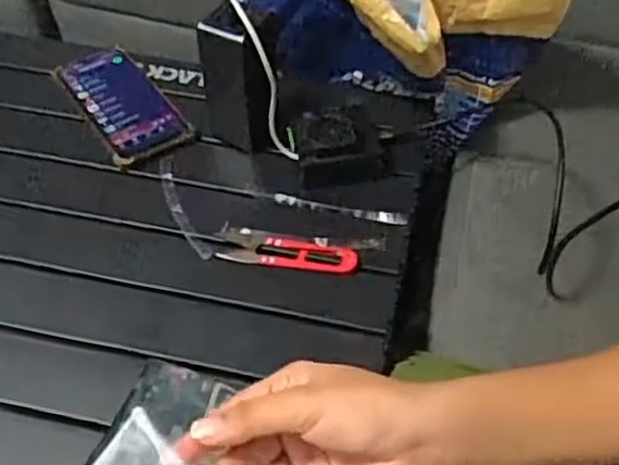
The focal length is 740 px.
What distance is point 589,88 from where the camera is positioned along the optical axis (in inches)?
32.73

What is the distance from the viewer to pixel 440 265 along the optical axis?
67.4 centimetres

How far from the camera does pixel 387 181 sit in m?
0.69

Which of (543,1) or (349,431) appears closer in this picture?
(349,431)

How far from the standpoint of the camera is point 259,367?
56.4cm

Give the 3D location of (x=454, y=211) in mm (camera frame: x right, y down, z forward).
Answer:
(144, -21, 725)

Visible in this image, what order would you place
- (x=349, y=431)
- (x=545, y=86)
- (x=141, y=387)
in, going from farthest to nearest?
(x=545, y=86), (x=141, y=387), (x=349, y=431)

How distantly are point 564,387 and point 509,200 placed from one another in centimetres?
36.9

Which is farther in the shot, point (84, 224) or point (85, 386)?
point (84, 224)

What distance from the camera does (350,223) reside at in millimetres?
654

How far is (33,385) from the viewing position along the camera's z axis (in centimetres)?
55.3

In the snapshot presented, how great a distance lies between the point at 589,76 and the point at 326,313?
1.528 feet

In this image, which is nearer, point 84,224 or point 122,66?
point 84,224

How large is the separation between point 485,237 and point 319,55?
24.9 centimetres

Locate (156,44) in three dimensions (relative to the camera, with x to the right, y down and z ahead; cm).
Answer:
(-25.0, -31.0, 121.1)

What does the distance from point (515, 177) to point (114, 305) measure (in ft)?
1.34

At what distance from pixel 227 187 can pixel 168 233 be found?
7.0 centimetres

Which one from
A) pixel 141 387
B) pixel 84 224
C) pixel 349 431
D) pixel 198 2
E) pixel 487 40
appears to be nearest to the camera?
pixel 349 431

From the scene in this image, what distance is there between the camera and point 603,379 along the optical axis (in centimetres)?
38.7

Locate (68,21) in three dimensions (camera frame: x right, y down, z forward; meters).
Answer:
(-0.398, -0.352, 1.229)

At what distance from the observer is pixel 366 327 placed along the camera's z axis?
1.911 feet

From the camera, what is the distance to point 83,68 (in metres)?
0.78

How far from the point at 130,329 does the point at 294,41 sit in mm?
332
